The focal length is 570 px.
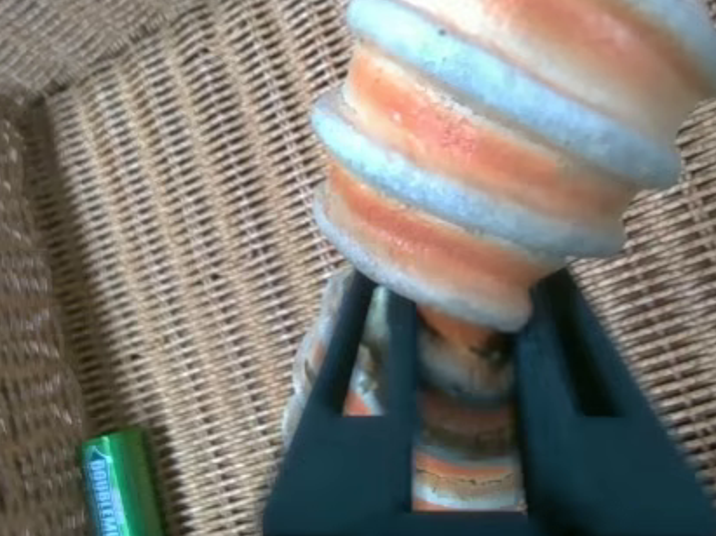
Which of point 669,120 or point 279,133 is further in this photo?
point 279,133

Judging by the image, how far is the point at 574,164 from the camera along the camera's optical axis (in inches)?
2.96

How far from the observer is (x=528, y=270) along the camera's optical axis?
3.30 inches

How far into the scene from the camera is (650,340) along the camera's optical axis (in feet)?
0.648

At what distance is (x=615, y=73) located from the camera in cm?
7.2

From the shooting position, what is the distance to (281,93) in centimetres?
26.1

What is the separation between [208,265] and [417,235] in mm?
203

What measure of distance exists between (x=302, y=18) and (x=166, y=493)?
229 mm

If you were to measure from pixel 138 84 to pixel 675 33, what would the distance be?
0.274m

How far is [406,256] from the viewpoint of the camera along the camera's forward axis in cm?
8.5

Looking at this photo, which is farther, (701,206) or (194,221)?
(194,221)

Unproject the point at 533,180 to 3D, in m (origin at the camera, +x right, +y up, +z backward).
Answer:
(0.025, 0.012, -0.077)

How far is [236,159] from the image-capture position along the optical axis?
0.880 feet

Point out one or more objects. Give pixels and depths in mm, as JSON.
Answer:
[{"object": "layered orange-and-white pastry", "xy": [513, 136], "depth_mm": 75}, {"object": "small green tube", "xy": [121, 488], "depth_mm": 259}]

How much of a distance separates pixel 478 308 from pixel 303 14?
217 millimetres

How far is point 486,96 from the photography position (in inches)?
2.86

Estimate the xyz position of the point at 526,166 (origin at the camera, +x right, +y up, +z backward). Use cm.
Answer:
(2.3, 1.4, -7.6)

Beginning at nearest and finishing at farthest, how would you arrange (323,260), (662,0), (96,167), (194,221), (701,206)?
1. (662,0)
2. (701,206)
3. (323,260)
4. (194,221)
5. (96,167)
